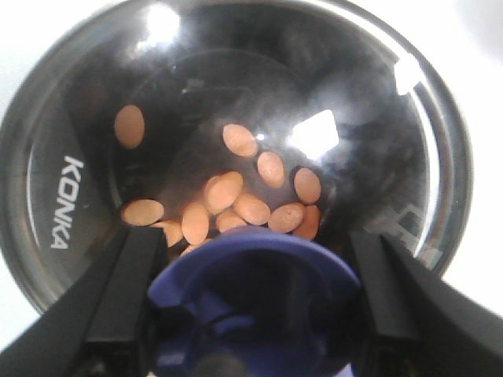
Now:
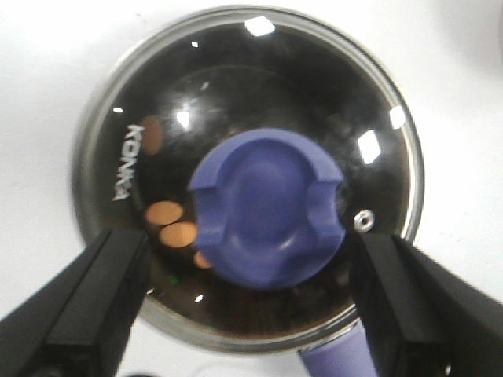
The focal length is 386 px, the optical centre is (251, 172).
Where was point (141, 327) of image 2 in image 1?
hidden
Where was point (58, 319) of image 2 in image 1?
on the gripper
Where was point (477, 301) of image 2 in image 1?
on the gripper
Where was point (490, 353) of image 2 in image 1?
on the gripper
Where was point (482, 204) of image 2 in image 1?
[483, 202]
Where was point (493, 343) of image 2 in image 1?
on the gripper
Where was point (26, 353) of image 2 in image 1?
on the gripper
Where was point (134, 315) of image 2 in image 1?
on the gripper
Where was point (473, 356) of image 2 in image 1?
on the gripper
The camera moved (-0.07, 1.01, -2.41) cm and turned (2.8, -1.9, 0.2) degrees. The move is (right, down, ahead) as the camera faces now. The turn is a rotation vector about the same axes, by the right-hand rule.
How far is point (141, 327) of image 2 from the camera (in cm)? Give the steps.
In image 1: hidden, so can't triangulate
Depth ~ 28.1 cm
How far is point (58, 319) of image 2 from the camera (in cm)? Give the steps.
In image 1: it moves with the camera, so can't triangulate
Depth ~ 7.8 cm
